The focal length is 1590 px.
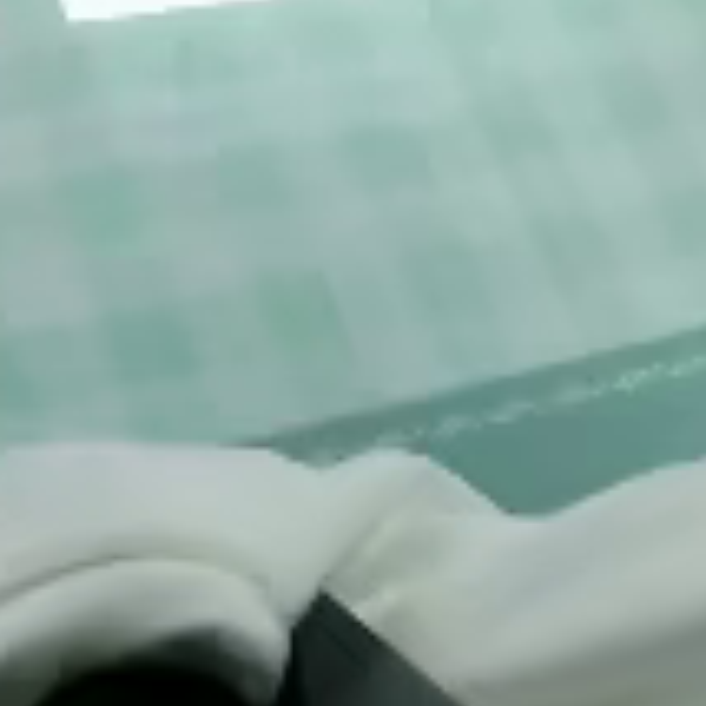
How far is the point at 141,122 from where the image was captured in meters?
0.766

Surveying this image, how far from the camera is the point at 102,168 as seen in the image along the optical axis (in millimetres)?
749

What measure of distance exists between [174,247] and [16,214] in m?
0.075

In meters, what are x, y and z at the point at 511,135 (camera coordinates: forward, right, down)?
(0.826, 0.081, -0.112)

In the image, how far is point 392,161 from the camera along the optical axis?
0.800 metres

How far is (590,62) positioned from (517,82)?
0.154 feet

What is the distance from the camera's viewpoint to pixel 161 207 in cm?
75.1

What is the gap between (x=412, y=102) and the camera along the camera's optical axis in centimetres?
81.7

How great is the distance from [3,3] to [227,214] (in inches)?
6.02

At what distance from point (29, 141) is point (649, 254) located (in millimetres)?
317

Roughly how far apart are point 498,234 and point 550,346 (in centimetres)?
6.4

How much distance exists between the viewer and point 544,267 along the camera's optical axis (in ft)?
2.618

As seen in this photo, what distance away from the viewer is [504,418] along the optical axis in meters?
0.757

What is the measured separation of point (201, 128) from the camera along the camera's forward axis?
0.774 meters

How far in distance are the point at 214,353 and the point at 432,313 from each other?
0.112 metres

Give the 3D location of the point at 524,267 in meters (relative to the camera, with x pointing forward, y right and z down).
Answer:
(0.795, 0.085, -0.043)

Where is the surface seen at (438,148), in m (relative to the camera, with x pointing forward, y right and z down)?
(0.811, 0.043, -0.104)

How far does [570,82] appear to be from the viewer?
851 mm
